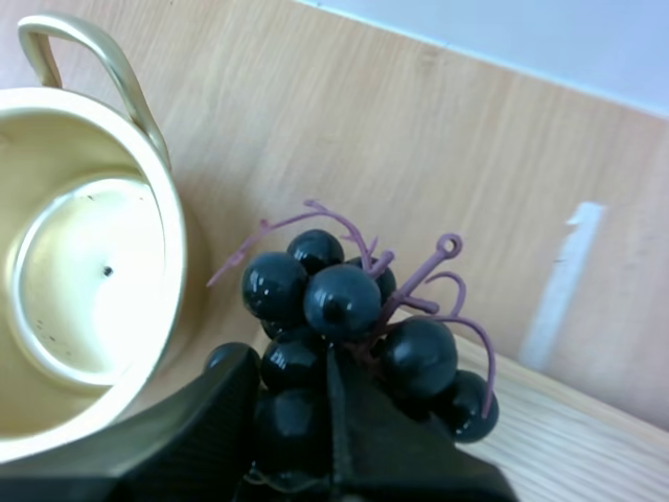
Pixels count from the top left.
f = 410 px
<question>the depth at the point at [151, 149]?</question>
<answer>16.9 centimeters</answer>
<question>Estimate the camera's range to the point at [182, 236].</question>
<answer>16.3 centimeters</answer>
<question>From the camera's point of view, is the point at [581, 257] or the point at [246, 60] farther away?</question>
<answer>The point at [246, 60]</answer>
